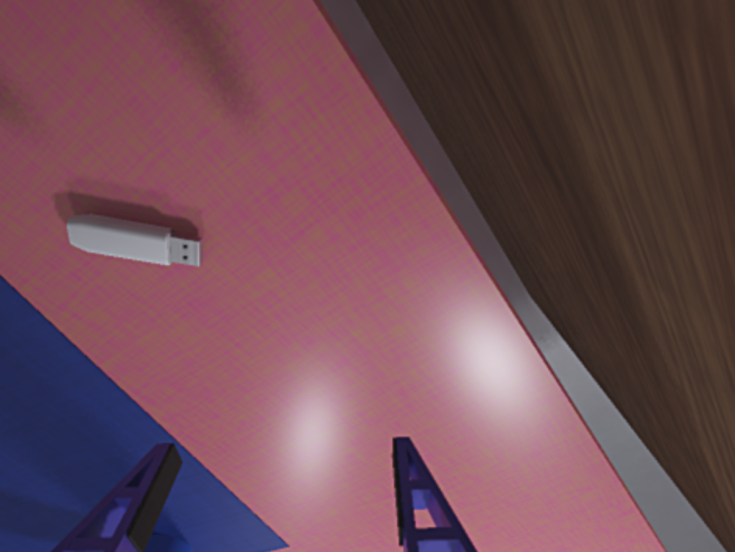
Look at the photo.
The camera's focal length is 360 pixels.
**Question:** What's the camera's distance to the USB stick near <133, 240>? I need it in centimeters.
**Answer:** 14.7 centimeters

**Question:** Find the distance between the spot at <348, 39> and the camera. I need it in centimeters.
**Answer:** 84.0 centimeters

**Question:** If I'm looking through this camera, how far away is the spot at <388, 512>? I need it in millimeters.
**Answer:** 272 millimeters

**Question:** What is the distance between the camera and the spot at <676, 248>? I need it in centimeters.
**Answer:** 17.2 centimeters

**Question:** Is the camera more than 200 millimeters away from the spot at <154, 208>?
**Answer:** no

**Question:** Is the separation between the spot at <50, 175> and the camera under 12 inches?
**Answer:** yes

